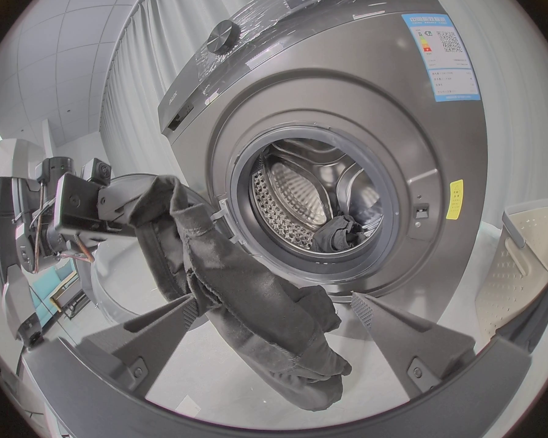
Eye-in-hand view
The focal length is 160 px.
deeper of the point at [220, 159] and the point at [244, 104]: The point at [220, 159].
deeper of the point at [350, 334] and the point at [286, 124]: The point at [350, 334].
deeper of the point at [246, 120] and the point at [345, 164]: The point at [345, 164].
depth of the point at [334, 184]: 0.490 m.
